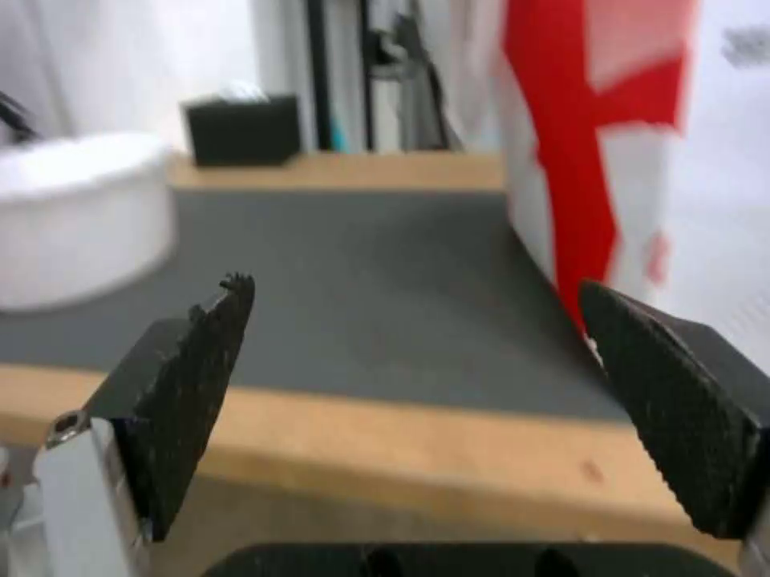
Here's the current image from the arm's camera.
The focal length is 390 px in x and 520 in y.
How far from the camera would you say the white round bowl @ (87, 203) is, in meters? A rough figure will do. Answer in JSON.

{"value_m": 0.36}

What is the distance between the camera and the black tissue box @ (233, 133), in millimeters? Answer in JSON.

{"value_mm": 776}

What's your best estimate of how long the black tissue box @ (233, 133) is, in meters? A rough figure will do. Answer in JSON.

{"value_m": 0.22}

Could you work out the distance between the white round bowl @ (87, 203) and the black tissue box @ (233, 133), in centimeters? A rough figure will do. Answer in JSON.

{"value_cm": 45}

